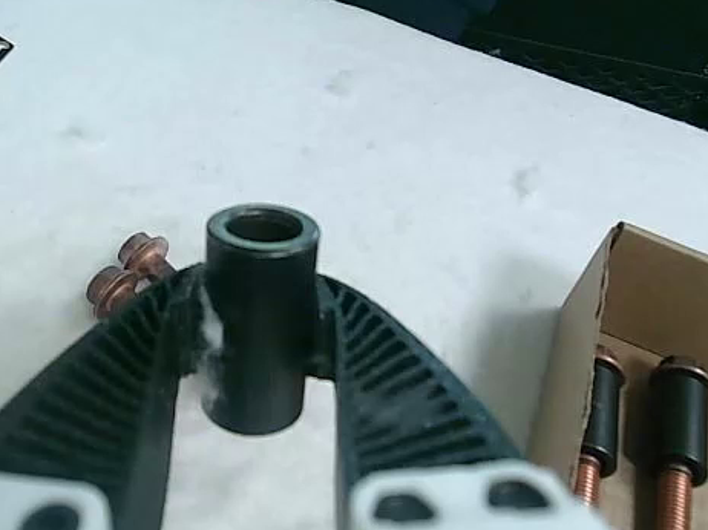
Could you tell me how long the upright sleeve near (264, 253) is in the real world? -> approximately 4.3cm
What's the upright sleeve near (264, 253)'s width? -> approximately 2.1cm
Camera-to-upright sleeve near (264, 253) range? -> approximately 11.8cm
